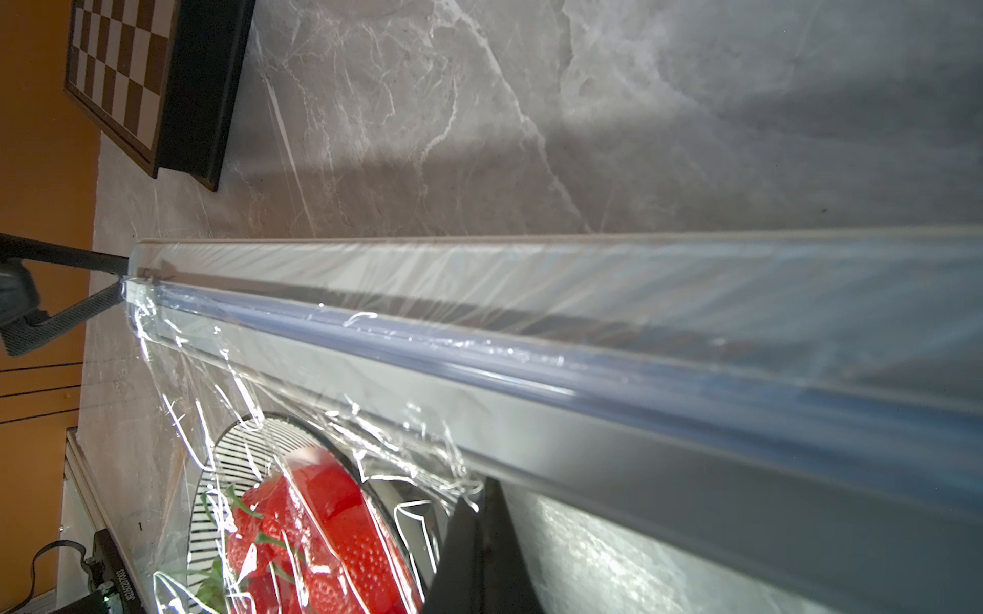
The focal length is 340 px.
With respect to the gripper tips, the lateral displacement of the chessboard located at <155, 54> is 23.6 cm to the left.
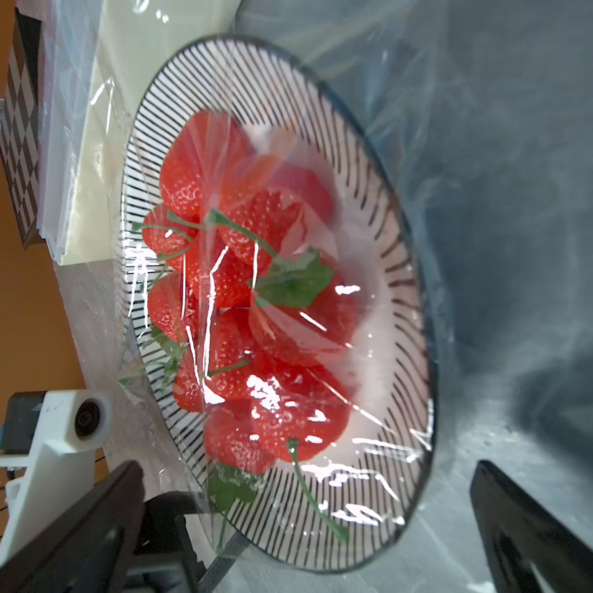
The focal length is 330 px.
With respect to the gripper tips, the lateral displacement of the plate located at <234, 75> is 2.6 cm to the left.
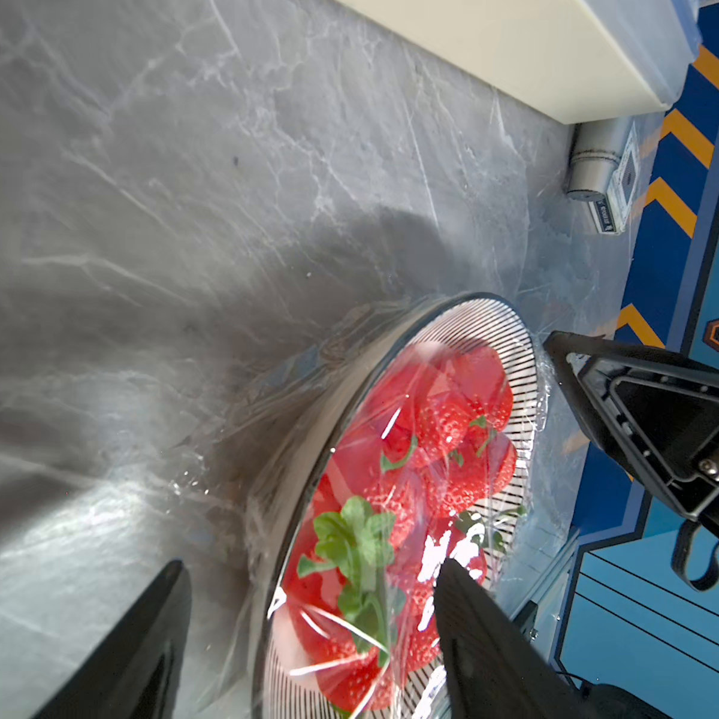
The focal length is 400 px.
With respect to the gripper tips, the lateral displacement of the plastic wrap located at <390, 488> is 2.5 cm to the right.
